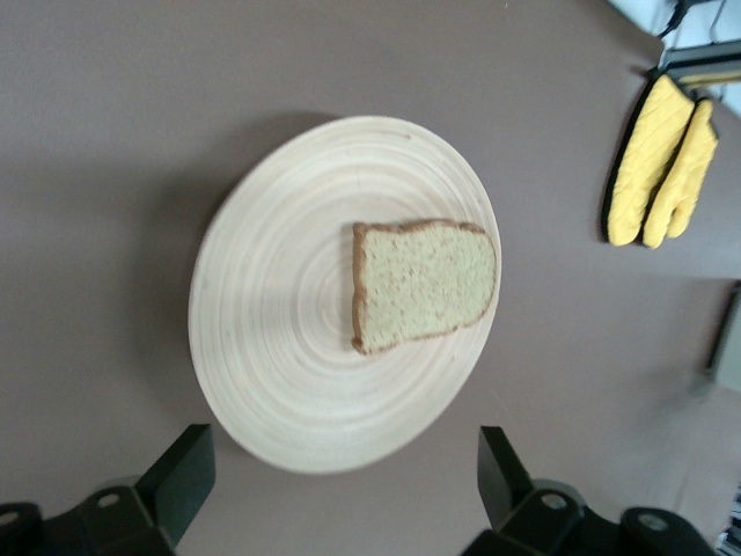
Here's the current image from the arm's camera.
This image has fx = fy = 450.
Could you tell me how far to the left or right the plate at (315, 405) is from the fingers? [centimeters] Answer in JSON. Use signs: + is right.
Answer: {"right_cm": -4}
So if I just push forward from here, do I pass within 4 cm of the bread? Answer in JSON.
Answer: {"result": false}
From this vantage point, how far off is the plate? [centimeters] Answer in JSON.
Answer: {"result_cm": 40}
